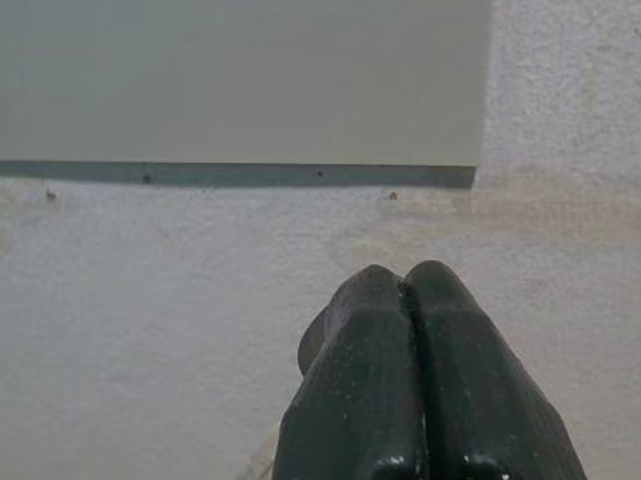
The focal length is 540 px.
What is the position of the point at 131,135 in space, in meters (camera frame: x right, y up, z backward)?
(-0.080, 0.045, -0.234)

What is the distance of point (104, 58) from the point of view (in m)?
0.22

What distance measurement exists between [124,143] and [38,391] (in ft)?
0.56

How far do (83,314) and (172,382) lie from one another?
2.31 inches

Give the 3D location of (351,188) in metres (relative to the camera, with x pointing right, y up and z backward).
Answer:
(0.014, 0.022, -0.225)

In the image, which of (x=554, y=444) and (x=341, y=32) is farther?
(x=341, y=32)

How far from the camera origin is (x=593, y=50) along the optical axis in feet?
0.61

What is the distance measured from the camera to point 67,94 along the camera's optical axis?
0.23m

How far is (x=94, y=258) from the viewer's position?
0.881 ft

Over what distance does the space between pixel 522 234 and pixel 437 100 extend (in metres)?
0.07

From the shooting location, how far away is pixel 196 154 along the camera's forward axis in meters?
0.23

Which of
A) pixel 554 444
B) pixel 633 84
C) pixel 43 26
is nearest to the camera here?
pixel 554 444

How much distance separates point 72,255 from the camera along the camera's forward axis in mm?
271

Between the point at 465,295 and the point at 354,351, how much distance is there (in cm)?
2.6

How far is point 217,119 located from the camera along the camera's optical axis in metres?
0.22

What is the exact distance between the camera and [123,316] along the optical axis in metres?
0.28

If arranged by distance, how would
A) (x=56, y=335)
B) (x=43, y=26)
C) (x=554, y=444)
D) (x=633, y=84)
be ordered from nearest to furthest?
1. (x=554, y=444)
2. (x=633, y=84)
3. (x=43, y=26)
4. (x=56, y=335)

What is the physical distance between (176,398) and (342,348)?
0.834ft

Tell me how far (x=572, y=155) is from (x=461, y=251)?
5.8 centimetres

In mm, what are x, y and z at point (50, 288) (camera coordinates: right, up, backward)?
(-139, -25, -282)

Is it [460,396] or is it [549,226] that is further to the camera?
[549,226]

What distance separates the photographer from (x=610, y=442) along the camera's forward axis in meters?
0.25

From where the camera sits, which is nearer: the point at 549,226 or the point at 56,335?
the point at 549,226
